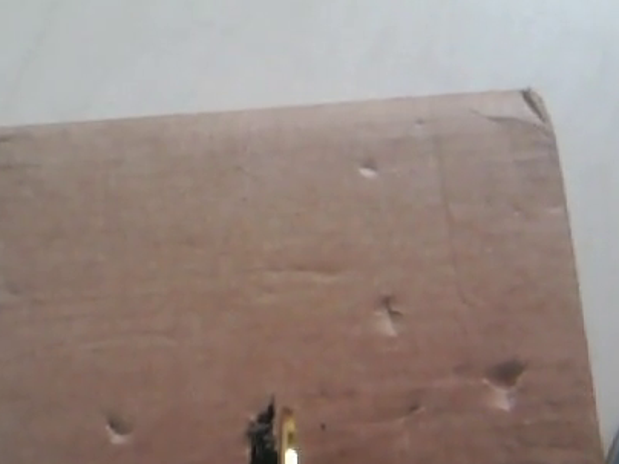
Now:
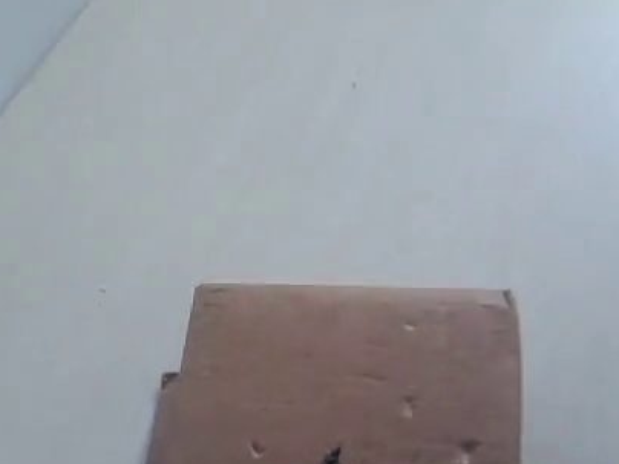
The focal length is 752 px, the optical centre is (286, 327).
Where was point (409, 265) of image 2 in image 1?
[321, 91]
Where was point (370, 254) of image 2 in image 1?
[260, 81]
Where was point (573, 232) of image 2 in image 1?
[550, 16]
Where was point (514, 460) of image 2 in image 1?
[588, 388]
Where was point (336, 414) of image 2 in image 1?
[257, 345]
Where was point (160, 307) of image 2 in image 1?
out of view
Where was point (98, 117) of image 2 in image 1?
out of view
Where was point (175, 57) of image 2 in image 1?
out of view
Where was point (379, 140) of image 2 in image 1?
out of view
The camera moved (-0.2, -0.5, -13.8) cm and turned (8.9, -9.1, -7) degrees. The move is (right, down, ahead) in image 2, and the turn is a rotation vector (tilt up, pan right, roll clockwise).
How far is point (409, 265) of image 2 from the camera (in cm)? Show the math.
In image 1: (321, 91)
Lens distortion: small
Corrected for the turn = (321, 91) rotated by (-8.9, 9.1, 7) degrees = (461, 224)
Disparity in x = 461 - 409 = 52 px
Pixels from centre = 461 - 286 = 175 px
Depth = (focal length · move right - pixels from centre · move ahead) / disparity = (752 · (-0.2) - 175 · (-13.8)) / 52 = (-150.4 - (-2415)) / 52 = 2264.6 / 52 = 43.5 cm
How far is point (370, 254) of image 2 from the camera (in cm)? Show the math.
In image 1: (260, 81)
Lens distortion: small
Corrected for the turn = (260, 81) rotated by (-8.9, 9.1, 7) degrees = (401, 209)
Disparity in y = 209 - 254 = -45 px
Pixels from centre = 209 - 327 = -118 px
Depth = (focal length · move down - pixels from centre · move ahead) / disparity = (752 · (-0.5) - (-118) · (-13.8)) / (-45) = (-376 - 1628.4) / (-45) = -2004.4 / (-45) = 44.5 cm
